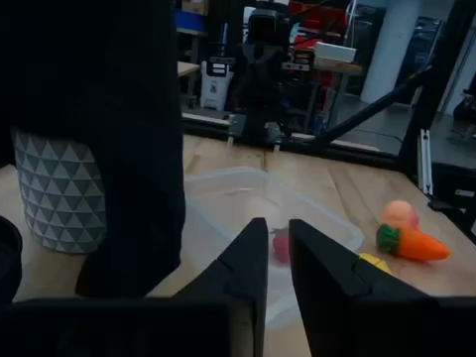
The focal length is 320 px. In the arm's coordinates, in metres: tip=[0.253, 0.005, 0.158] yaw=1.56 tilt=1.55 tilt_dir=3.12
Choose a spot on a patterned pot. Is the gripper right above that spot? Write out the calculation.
Patterned pot: pixel (59, 193)
Spot straight below the gripper: below the image
Error right in the image ≈ -0.174 m
Error up in the image ≈ 0.179 m
Image right, in the arm's axes = (cos(yaw), sin(yaw)) = (cos(1.56), sin(1.56)) = (0.011, 1.000)
Image up, in the arm's axes = (-sin(yaw), cos(yaw)) = (-1.000, 0.011)
Move = error right × image right + error up × image up = -0.174 × (0.011, 1.000) + 0.179 × (-1.000, 0.011) = (-0.181, -0.172) m
Goal = tip + move = (0.253, 0.005) + (-0.181, -0.172) = (0.072, -0.167) m
Distance to move = √((-0.181)² + (-0.172)²) = 0.250 m
Lined up (within 0.02 m)? 0.250 ≥ 0.02, so no
